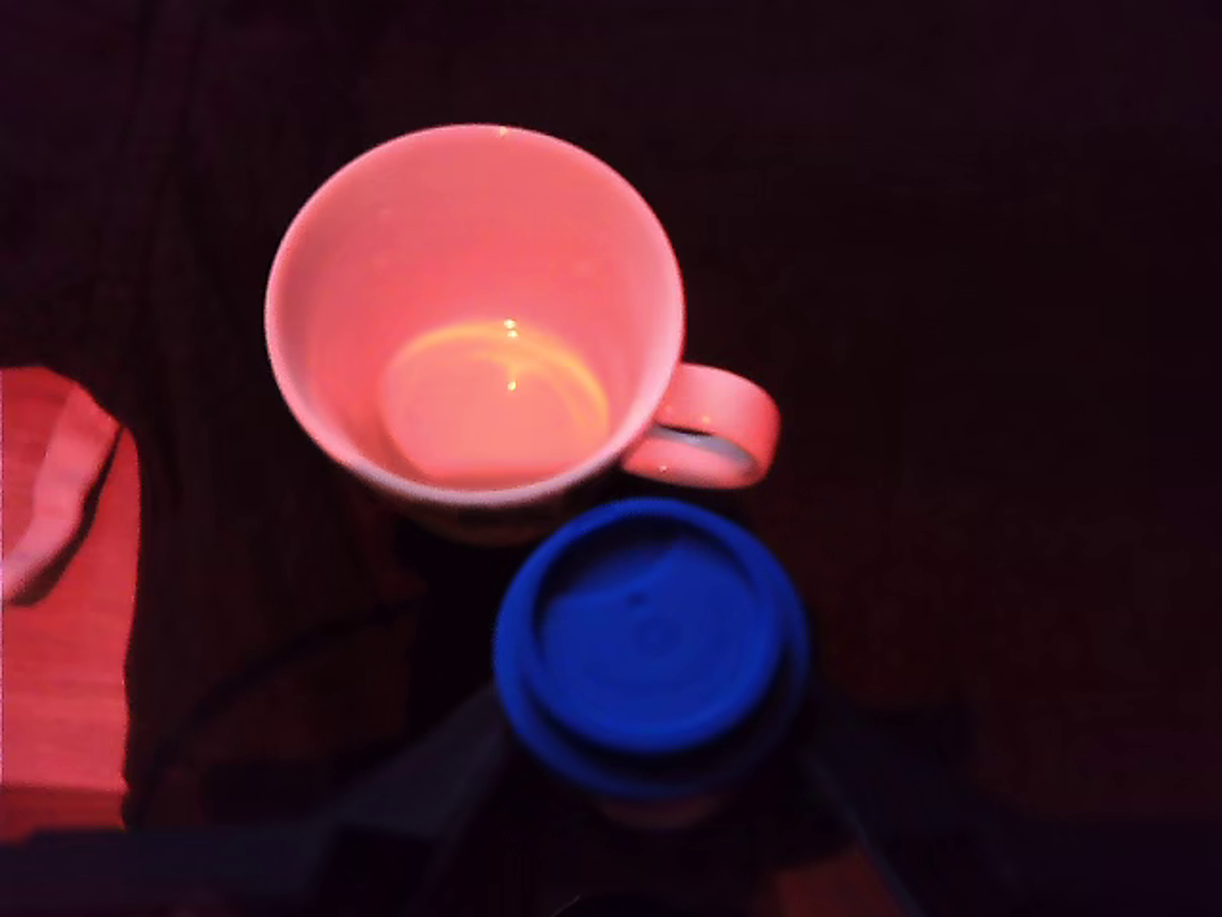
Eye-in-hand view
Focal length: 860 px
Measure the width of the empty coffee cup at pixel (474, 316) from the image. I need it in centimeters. Approximately 8.1 cm
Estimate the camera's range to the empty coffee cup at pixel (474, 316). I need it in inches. Approximately 9.2 in
